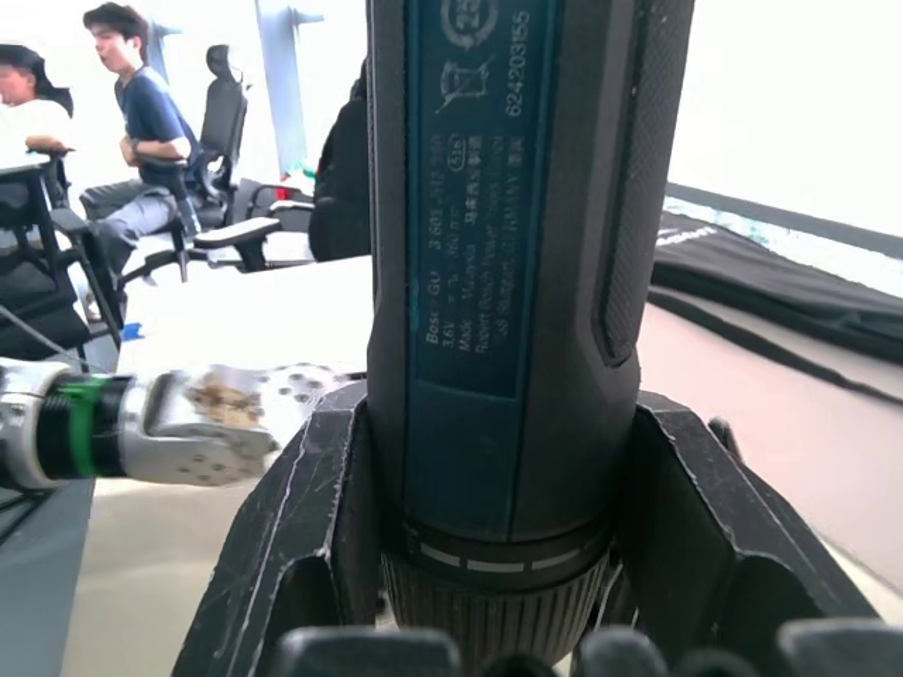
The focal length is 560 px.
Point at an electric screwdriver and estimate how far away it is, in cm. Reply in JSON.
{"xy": [525, 113], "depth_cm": 5.6}
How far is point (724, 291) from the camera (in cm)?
60.9
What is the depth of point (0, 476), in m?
0.281
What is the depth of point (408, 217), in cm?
6.3
